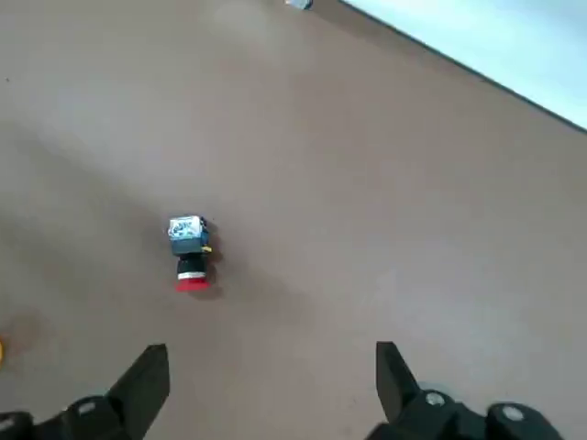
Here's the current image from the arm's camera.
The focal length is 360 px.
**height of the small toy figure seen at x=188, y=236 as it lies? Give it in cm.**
around 4.1 cm

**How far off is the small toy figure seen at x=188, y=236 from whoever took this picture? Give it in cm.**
around 35.1 cm

